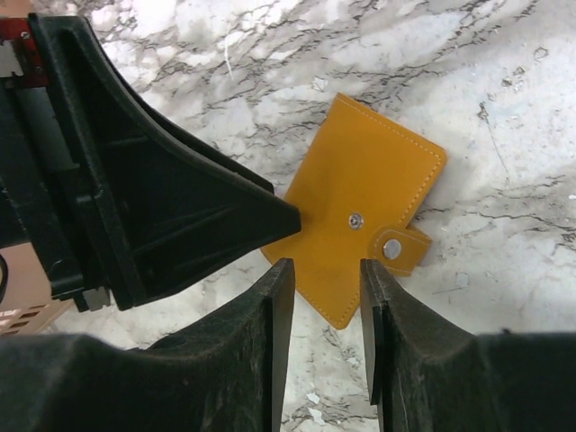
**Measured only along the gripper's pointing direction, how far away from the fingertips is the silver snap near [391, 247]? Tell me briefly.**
26 millimeters along the approach axis.

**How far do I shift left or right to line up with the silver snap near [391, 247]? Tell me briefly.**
29 millimeters right, roughly.

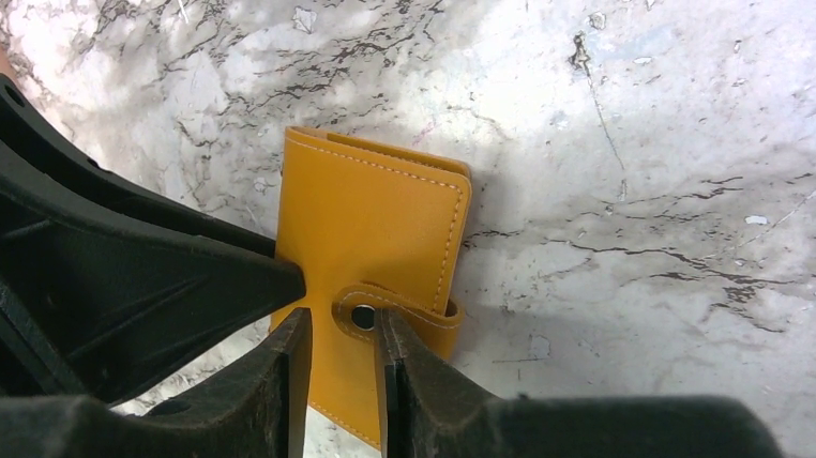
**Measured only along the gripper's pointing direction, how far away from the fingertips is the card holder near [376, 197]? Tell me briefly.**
27 millimeters along the approach axis.

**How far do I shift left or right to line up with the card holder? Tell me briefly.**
11 millimeters right, roughly.

